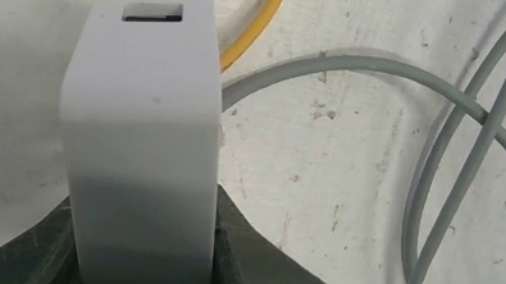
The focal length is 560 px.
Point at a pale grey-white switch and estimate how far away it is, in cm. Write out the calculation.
Location: (142, 150)
Endpoints: (69, 193), (217, 193)
Size in the image = 217 - 69 = 148 px
Real size: about 2.2 cm
Depth = focal length * real size / size in the image = 560 * 2.2 / 148 = 8.3 cm
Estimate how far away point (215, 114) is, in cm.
7.6
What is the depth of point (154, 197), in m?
0.084
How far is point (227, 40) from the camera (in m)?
0.223
